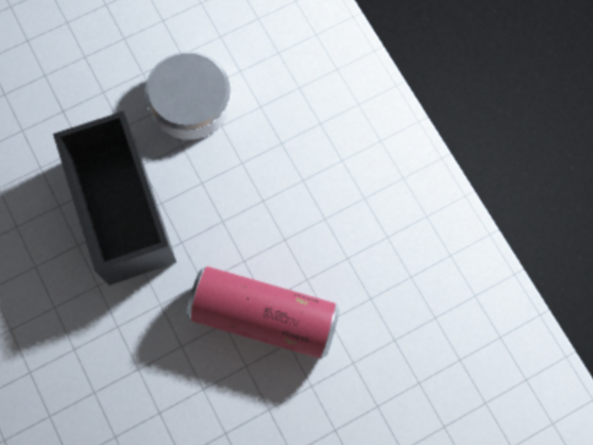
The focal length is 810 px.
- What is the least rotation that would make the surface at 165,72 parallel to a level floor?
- 1 deg.
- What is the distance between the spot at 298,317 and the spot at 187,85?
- 256 millimetres.
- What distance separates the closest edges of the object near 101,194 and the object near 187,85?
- 25 millimetres.
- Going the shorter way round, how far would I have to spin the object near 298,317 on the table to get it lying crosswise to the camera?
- 16 deg.
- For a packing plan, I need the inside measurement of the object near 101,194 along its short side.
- 58 millimetres.
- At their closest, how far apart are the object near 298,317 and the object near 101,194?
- 29 millimetres.
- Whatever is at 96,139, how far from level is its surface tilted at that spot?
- 90 deg.
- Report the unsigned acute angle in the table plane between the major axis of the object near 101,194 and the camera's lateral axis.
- 70 deg.
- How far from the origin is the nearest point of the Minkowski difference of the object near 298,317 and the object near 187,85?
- 137 millimetres.
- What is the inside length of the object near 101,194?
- 127 millimetres.
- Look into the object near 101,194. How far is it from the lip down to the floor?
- 64 millimetres.
